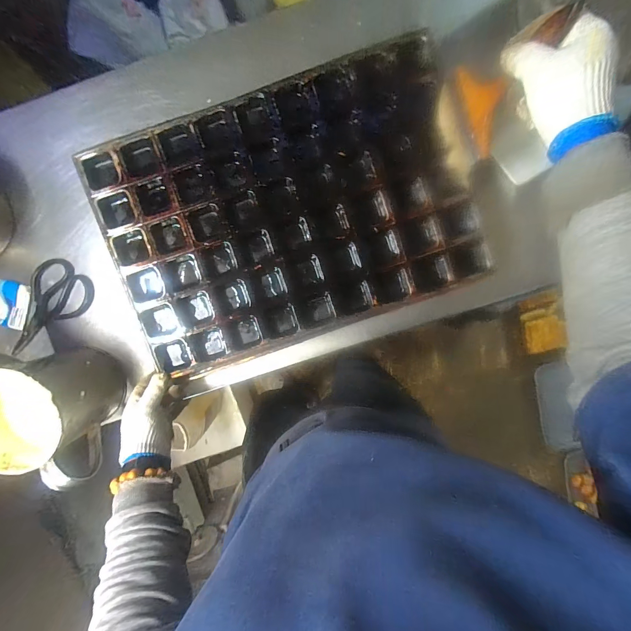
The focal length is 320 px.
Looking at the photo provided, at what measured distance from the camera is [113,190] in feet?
1.705

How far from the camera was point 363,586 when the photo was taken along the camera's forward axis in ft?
0.650

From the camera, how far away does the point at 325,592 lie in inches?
8.07

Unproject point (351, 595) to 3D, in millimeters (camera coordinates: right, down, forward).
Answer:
(22, 169, 195)

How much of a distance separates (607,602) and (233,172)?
1.948ft

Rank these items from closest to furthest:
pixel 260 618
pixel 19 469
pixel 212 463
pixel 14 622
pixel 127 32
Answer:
pixel 260 618 < pixel 19 469 < pixel 14 622 < pixel 212 463 < pixel 127 32

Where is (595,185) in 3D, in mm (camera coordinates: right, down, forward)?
(266, -124, 308)

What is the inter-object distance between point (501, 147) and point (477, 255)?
0.185 metres

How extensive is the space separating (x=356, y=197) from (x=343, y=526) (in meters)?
0.447

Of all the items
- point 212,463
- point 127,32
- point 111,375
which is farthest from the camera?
point 127,32

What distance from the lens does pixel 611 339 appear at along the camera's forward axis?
29.7 cm

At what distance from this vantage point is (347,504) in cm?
27.4

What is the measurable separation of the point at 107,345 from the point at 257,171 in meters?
0.417

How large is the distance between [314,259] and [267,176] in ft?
0.508

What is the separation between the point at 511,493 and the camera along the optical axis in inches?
9.09

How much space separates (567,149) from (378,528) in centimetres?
40.0

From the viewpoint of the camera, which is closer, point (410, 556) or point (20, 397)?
point (410, 556)

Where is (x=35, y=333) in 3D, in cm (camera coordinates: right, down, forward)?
(-52.3, 3.4, 60.4)

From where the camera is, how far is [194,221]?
21.06 inches

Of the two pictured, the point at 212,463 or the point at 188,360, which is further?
the point at 212,463

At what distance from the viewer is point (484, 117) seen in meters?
0.426

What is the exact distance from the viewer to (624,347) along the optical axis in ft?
0.940

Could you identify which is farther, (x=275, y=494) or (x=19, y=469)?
(x=19, y=469)
